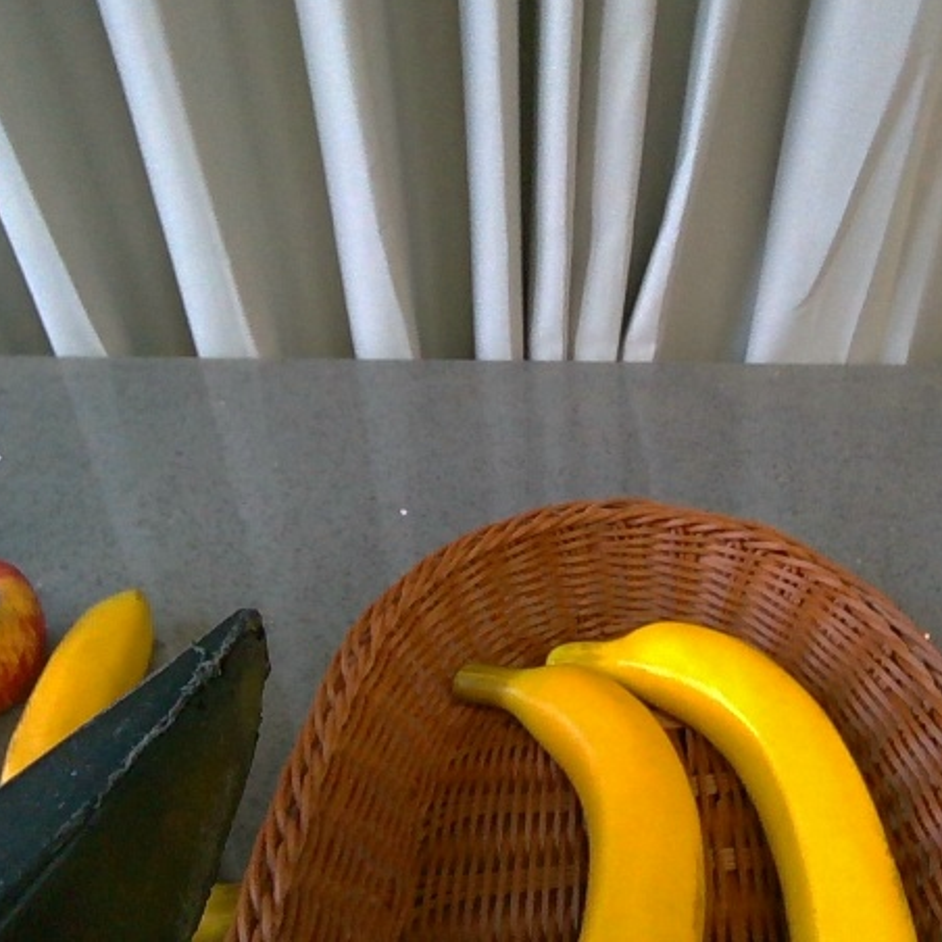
Which side of the fingers is the thicker banana at (x=98, y=661) on, and how far over?
203 mm to the left
How far off is the thicker banana at (x=98, y=661) from whoever took this picture?
363 mm
Vertical offset of the thicker banana at (x=98, y=661) w.r.t. gripper axis, tool frame.
192 mm down
